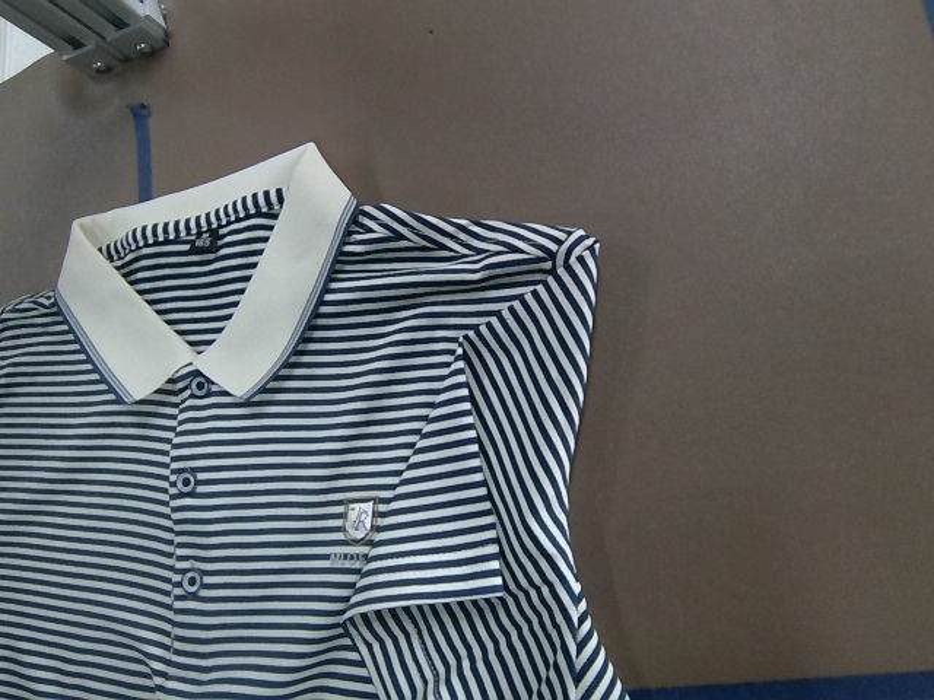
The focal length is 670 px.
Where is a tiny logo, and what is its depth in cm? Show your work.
Location: (358, 509)
Edge pixels: (357, 543), (361, 500)
Apparent size = sqrt((361 - 357)^2 + (543 - 500)^2) = 43 px
True size: about 2.0 cm
Depth = focal length * true size / apparent size = 670 * 2.0 / 43 = 31.2 cm
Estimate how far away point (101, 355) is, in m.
0.361
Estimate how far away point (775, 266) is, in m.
0.278
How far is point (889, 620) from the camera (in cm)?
24.5
